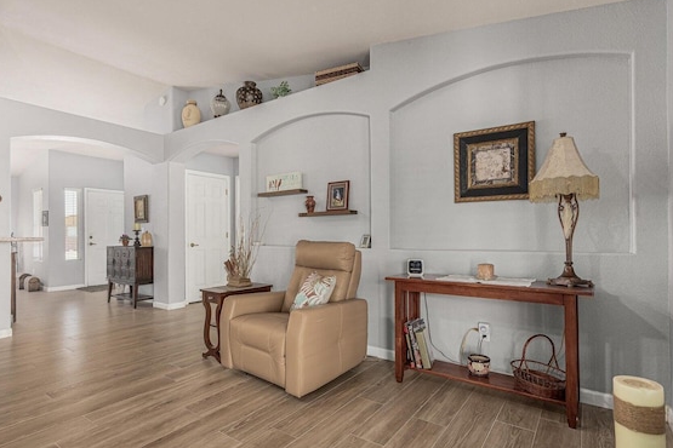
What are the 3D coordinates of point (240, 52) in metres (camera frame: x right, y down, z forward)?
(-1.01, -1.80, 3.89)

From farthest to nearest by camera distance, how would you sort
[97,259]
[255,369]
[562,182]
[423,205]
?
[97,259]
[423,205]
[255,369]
[562,182]

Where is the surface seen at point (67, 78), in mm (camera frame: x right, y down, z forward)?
(-3551, -1923, 4742)

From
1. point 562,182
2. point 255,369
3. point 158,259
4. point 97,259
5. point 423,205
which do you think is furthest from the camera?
point 97,259

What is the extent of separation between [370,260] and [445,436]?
166 cm

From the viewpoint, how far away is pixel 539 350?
273 centimetres

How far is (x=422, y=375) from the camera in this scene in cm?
298

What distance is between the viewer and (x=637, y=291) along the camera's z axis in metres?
2.42

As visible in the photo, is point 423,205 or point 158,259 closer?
point 423,205

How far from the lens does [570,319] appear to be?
7.23ft

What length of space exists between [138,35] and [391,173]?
112 inches

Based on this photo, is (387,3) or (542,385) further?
(387,3)

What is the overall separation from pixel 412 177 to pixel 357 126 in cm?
81

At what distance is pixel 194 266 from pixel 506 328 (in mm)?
4699

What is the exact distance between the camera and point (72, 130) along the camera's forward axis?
14.8 ft

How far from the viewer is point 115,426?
2061 mm

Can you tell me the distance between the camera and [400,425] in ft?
7.13

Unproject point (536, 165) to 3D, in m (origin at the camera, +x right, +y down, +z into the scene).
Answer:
(1.46, -0.43, 2.82)

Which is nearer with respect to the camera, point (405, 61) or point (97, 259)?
point (405, 61)

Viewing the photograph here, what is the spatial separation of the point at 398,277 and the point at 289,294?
0.99 m

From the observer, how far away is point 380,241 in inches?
135

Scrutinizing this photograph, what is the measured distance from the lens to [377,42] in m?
3.49

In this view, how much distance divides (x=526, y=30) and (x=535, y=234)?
149 centimetres
